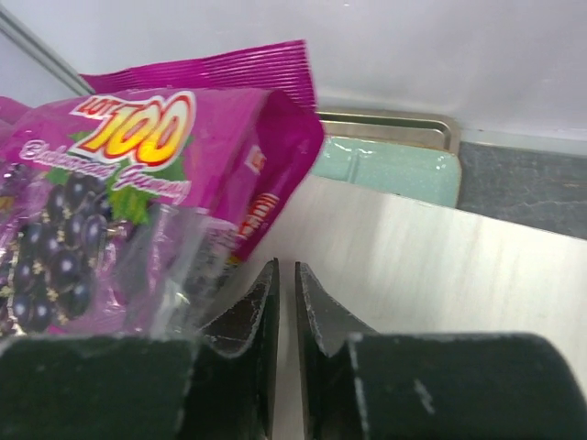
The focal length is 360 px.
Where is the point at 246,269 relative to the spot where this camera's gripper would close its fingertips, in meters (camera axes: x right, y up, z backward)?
(-0.019, -0.002, -0.019)

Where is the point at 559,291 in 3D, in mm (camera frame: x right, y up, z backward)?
(99, -26, -131)

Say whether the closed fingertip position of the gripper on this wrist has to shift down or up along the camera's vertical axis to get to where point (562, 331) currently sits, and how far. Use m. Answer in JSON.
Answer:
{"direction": "down", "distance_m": 0.019}

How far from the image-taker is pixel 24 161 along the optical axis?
143 millimetres

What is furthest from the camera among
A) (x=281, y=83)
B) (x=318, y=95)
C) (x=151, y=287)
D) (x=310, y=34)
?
(x=318, y=95)

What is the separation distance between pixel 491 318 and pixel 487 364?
0.12 meters

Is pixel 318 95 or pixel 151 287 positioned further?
pixel 318 95

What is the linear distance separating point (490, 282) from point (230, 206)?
0.10 m

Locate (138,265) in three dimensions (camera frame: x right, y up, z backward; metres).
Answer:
(-0.045, -0.013, -0.106)

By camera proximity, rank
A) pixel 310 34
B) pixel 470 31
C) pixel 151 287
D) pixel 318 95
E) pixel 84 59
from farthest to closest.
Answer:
pixel 84 59 → pixel 318 95 → pixel 310 34 → pixel 470 31 → pixel 151 287

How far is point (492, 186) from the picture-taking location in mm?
496

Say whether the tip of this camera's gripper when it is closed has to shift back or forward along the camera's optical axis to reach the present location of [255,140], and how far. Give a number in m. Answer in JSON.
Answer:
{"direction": "back", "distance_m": 0.040}

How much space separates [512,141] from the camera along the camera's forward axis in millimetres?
519

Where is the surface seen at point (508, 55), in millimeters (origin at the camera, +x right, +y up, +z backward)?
(248, 189, -405)

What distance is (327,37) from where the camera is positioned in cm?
46.0

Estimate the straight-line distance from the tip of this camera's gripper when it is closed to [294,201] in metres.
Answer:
0.04

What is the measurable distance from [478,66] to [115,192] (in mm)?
463

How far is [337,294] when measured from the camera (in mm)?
105

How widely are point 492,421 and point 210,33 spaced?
58.1cm

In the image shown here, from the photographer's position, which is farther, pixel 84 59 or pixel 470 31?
pixel 84 59

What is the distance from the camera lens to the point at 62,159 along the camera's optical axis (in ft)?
0.44

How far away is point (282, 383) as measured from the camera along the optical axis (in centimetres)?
14.4

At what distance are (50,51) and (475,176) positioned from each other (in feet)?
2.58

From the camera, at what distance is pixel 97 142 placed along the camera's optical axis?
0.428 ft

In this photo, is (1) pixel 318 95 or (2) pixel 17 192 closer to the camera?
(2) pixel 17 192

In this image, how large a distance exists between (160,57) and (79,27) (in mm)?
139

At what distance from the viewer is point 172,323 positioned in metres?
0.10
